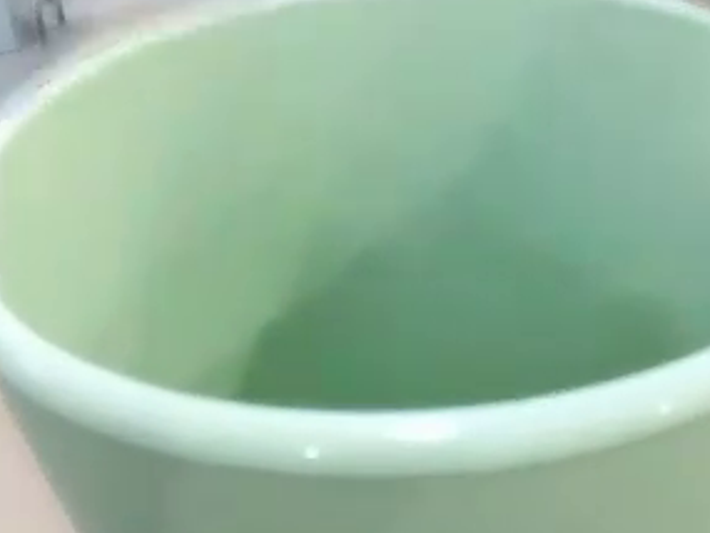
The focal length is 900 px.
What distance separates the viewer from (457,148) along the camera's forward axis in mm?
120

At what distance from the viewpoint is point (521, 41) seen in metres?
0.11

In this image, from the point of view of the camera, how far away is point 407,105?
11.8 cm

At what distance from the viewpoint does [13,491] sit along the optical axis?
0.34 meters

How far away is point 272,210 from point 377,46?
0.03 m

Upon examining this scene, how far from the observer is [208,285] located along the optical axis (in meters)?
0.12

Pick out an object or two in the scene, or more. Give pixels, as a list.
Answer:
- cup (437,389)

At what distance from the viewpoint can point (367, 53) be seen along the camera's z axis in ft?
0.38

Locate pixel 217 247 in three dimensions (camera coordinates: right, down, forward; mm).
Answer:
(-18, -2, 117)

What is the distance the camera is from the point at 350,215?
0.12m

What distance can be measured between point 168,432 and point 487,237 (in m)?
0.08

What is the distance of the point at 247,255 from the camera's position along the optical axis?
0.396 ft

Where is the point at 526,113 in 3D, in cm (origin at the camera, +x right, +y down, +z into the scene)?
(2.2, -2.0, 11.6)
